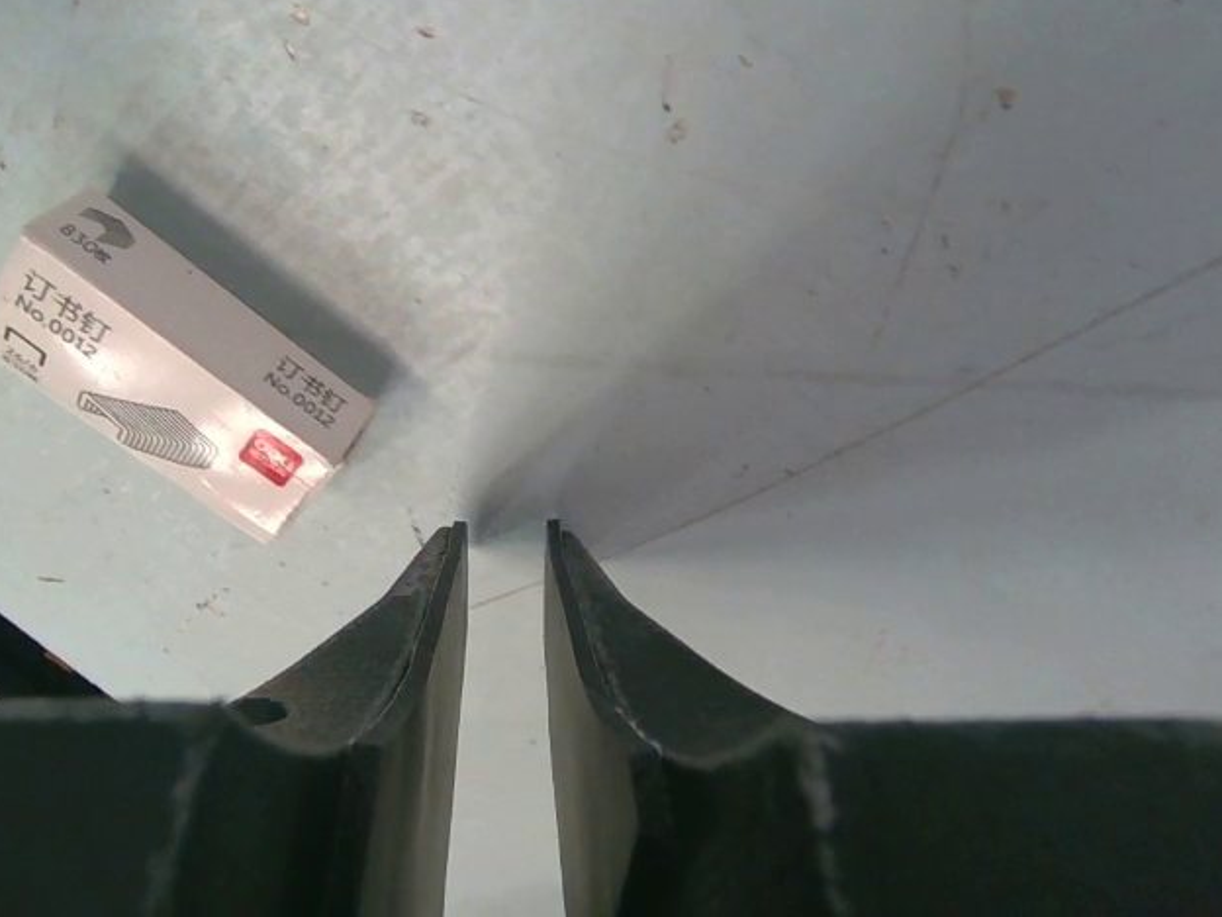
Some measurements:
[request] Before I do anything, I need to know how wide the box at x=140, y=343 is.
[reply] 29mm
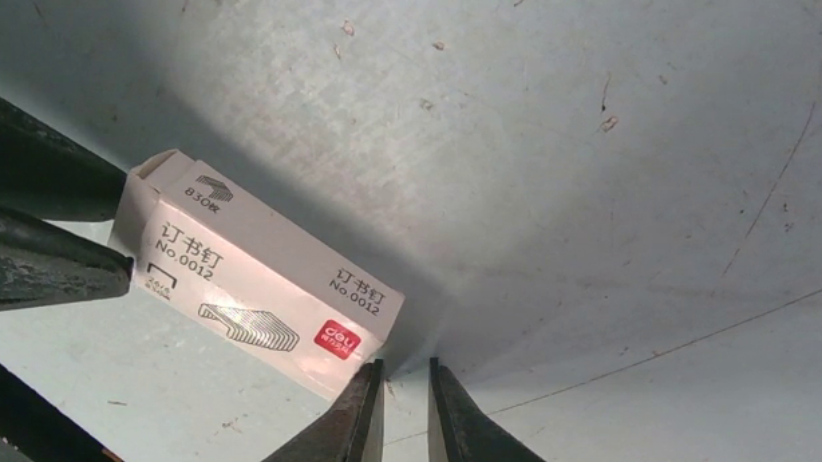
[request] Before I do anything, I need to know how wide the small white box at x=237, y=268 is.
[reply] 30mm
